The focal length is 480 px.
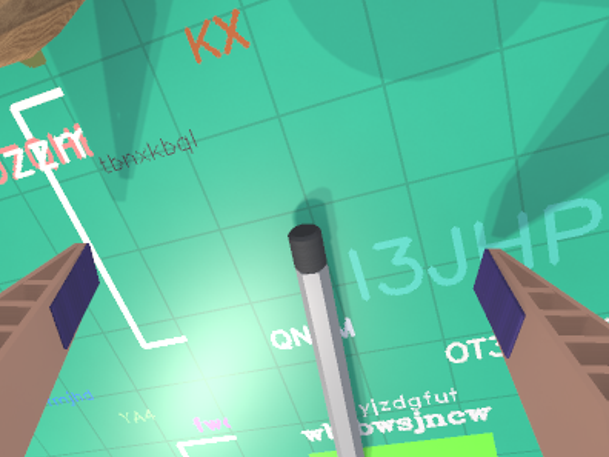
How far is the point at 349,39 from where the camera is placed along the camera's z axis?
123mm

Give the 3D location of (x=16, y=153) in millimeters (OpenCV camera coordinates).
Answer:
(-90, -24, 144)

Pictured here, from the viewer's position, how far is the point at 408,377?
0.18 metres

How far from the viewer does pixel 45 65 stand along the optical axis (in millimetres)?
130

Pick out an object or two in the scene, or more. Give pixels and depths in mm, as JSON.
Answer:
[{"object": "pencil", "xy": [328, 350], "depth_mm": 160}]

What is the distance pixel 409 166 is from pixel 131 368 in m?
0.13

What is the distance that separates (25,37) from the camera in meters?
0.11

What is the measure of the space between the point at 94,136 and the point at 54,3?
4.1 cm

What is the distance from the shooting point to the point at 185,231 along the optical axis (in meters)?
0.15

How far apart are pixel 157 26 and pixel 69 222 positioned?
7.1cm

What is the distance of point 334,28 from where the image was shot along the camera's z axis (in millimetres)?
122

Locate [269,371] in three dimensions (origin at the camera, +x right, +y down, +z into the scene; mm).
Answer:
(-13, 53, 180)

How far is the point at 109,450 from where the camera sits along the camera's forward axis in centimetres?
20.8

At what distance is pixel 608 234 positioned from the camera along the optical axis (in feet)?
0.48
